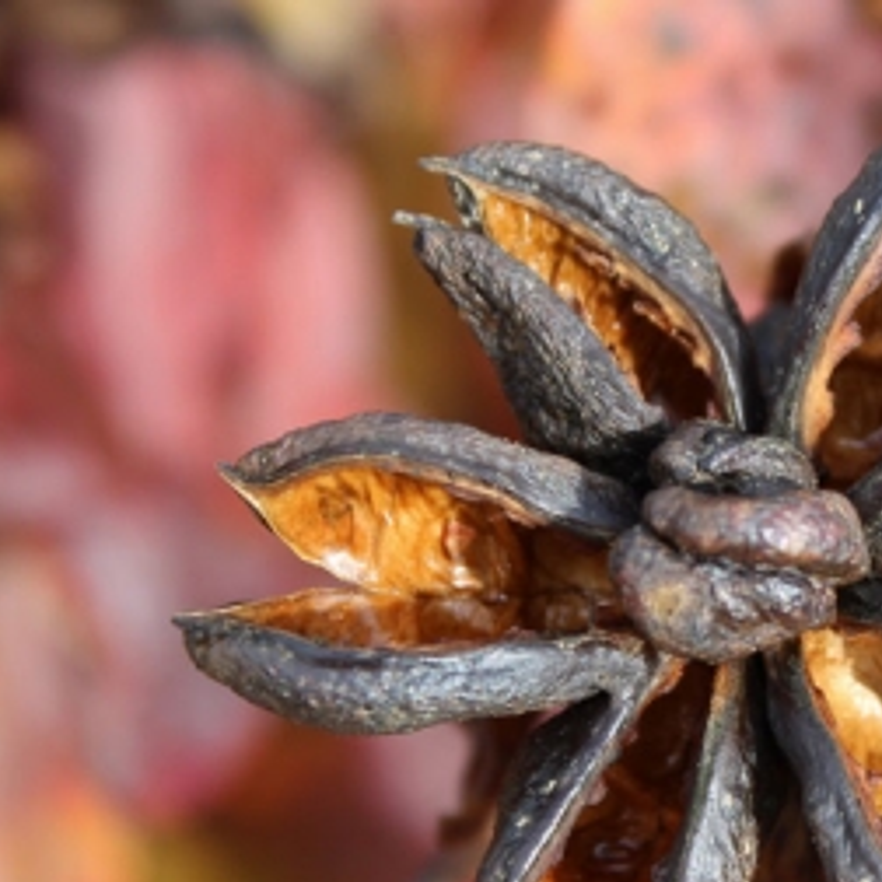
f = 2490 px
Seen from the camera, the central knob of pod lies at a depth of 12cm.
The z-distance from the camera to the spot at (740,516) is 12cm.
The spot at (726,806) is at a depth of 12cm.
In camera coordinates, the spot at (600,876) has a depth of 13cm.
